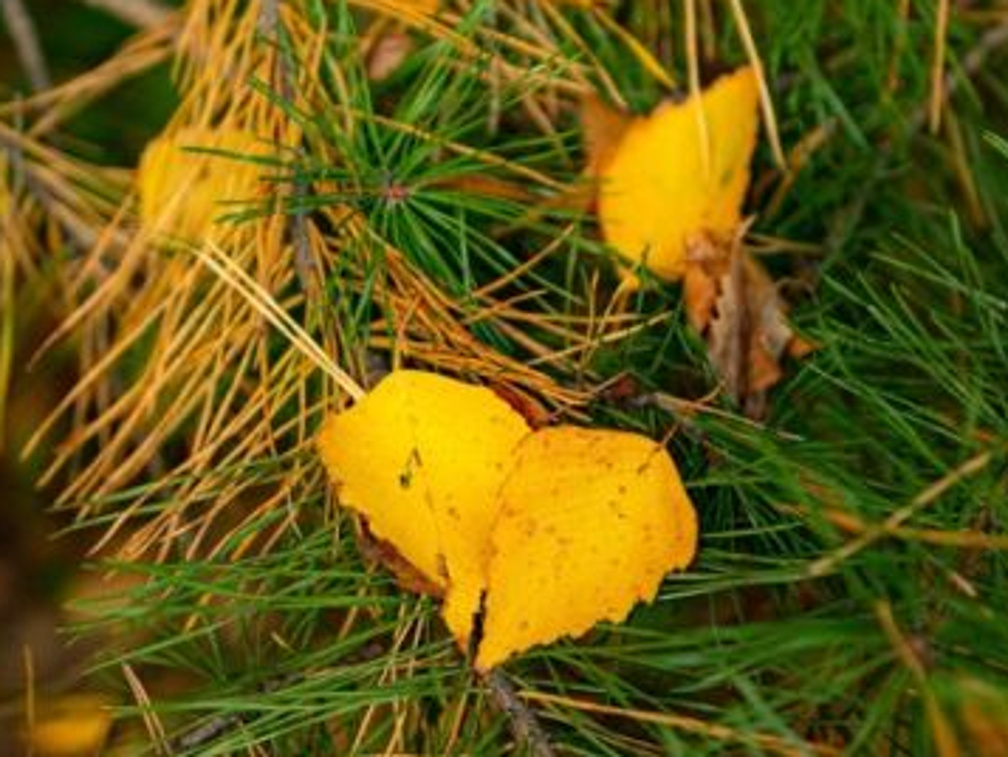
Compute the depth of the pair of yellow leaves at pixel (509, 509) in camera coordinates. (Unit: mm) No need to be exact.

470

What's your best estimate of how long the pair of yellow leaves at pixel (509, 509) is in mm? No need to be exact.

73

